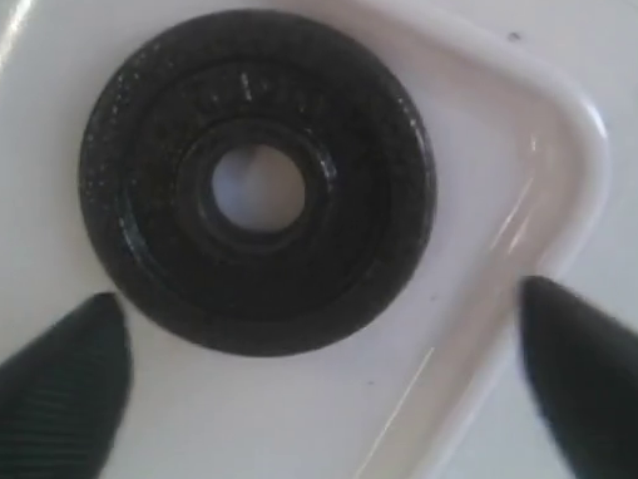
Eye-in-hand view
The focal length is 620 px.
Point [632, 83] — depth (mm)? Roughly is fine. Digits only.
151
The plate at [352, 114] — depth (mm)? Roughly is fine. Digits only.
152
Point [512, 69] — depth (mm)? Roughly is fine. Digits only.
152
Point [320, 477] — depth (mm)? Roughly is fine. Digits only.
177
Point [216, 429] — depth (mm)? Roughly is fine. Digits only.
177
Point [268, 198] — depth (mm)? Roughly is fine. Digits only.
163
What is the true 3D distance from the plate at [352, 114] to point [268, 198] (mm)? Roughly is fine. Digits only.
32
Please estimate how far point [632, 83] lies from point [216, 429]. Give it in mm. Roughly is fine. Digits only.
141
